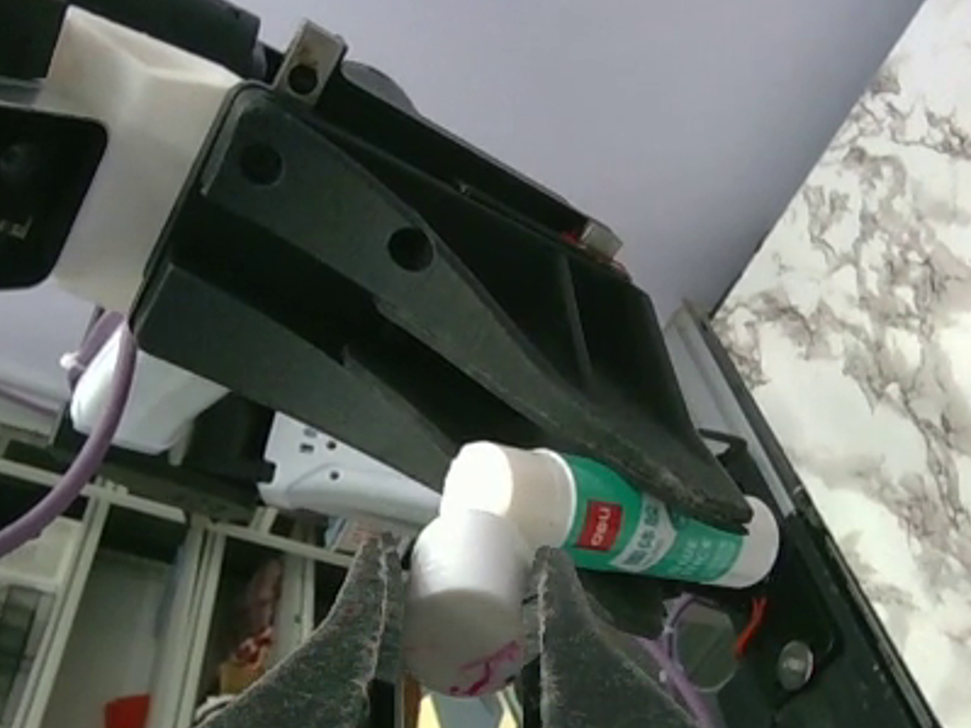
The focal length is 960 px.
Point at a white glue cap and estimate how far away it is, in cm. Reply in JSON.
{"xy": [451, 551], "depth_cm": 13.6}
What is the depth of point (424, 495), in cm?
56.3
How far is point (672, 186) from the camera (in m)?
0.791
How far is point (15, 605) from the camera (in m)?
2.530
